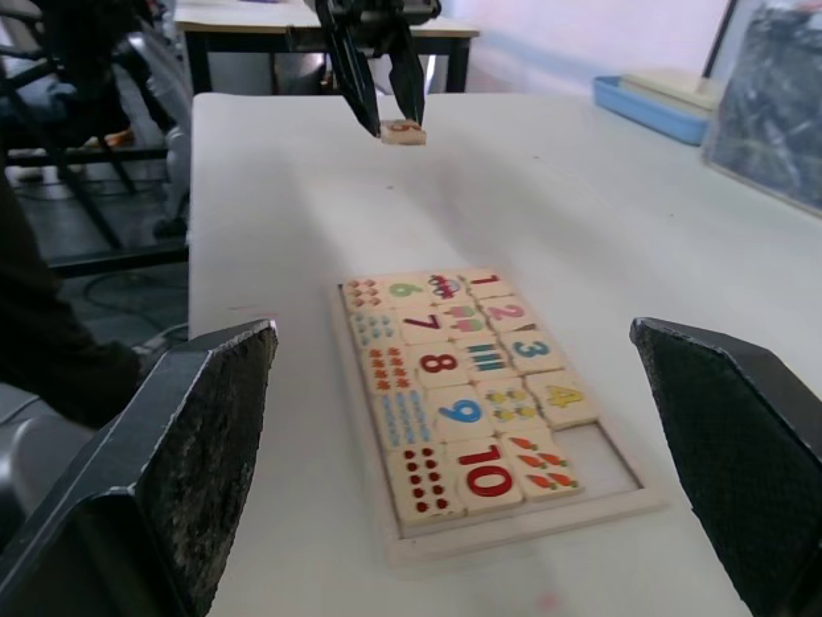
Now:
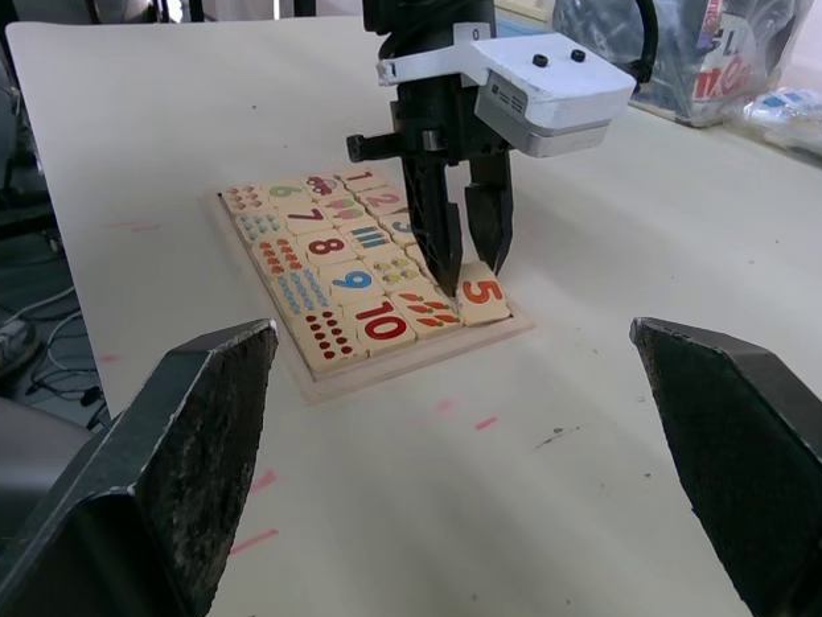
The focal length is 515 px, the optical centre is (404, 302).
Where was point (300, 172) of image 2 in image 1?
[424, 268]
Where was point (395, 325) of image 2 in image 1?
[501, 479]
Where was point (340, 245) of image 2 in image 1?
[453, 363]
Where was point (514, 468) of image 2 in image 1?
out of view
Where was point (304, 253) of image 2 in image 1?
[414, 368]
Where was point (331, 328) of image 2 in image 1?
[428, 471]
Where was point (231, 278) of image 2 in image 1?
[336, 387]
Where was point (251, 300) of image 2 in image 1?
[350, 420]
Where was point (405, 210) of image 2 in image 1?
[529, 328]
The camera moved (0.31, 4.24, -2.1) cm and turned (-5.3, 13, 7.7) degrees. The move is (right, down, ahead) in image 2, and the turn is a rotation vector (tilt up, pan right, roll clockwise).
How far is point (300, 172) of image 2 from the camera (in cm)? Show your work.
In image 1: (424, 268)
Lens distortion: small
With the camera's turn undone = (424, 268) rotated by (5.3, -13, -7.7) degrees = (298, 224)
Shift in y = 224 - 172 = 52 px
Pixels from centre = 224 - 302 = -78 px
Depth = (focal length * move down - pixels from centre * move ahead) / shift = (515 * 4.24 - (-78) * (-2.1)) / 52 = (2183.6 - 163.8) / 52 = 2019.8 / 52 = 38.8 cm
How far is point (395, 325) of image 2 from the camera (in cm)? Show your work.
In image 1: (501, 479)
Lens distortion: small
With the camera's turn undone = (501, 479) rotated by (5.3, -13, -7.7) degrees = (401, 418)
Shift in y = 418 - 325 = 93 px
Pixels from centre = 418 - 302 = 116 px
Depth = (focal length * move down - pixels from centre * move ahead) / shift = (515 * 4.24 - 116 * (-2.1)) / 93 = (2183.6 - (-243.6)) / 93 = 2427.2 / 93 = 26.1 cm
